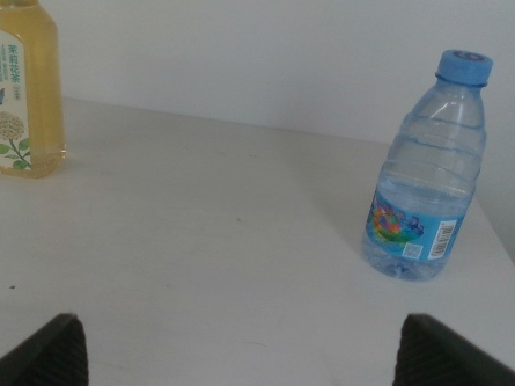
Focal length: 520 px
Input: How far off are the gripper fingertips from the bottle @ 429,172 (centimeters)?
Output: 28.2 cm
